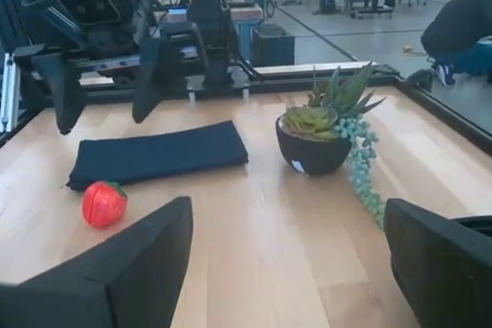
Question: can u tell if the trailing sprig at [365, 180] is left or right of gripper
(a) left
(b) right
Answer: (b)

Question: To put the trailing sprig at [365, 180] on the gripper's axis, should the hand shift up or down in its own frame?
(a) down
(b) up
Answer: (a)

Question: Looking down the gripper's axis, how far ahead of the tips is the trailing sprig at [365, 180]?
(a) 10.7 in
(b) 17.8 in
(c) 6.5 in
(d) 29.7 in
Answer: (a)

